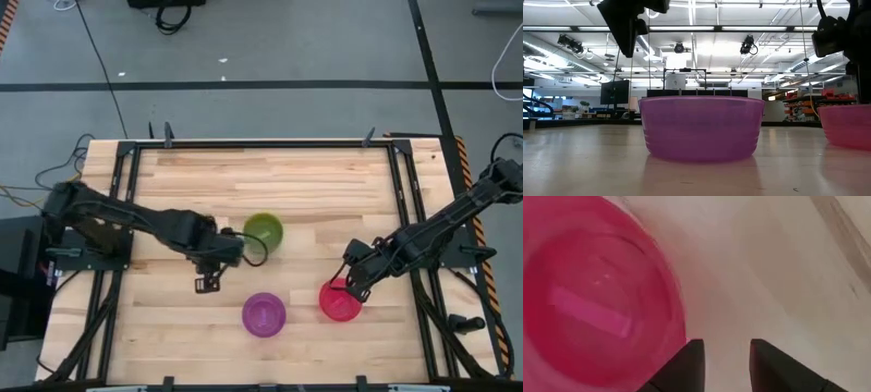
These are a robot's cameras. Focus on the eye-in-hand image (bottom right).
quick check: the pink-red bowl near (549, 303) left or right of the tool tip
(A) left
(B) right
A
How far forward along the approach axis does the pink-red bowl near (549, 303) sit relative to the gripper's fingertips?
(A) 0.069 m
(B) 0.039 m
A
